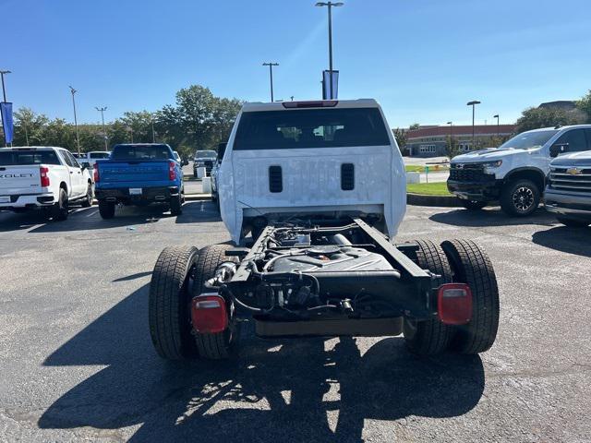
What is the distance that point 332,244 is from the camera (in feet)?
13.1

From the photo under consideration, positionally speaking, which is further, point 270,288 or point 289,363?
point 289,363

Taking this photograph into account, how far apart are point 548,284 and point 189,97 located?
2153 inches

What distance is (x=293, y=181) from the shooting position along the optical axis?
16.6ft

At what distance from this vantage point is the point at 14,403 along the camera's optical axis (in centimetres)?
301

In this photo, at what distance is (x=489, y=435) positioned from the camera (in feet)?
8.27

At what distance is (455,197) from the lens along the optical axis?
13016 millimetres

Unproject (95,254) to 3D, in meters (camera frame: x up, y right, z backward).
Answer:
(-0.58, -3.54, -7.82)

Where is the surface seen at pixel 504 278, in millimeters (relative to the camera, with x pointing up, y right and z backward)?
(-721, 2655, -5602)

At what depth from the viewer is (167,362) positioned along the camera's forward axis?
3.56m

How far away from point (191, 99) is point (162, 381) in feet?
182

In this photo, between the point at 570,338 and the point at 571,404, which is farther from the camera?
the point at 570,338

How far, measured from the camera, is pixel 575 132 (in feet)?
33.5

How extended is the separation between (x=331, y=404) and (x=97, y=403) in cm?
158

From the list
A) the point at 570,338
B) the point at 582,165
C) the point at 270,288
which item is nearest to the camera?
the point at 270,288

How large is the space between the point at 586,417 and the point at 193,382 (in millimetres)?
2558

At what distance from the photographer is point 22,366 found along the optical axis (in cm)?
358

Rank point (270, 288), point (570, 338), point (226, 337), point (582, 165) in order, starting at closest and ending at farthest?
1. point (270, 288)
2. point (226, 337)
3. point (570, 338)
4. point (582, 165)

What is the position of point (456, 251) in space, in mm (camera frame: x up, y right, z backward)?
(-230, 1232, -3375)

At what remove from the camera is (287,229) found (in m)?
4.36

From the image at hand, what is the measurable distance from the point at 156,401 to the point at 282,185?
9.09ft

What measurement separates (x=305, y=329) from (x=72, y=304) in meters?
3.64
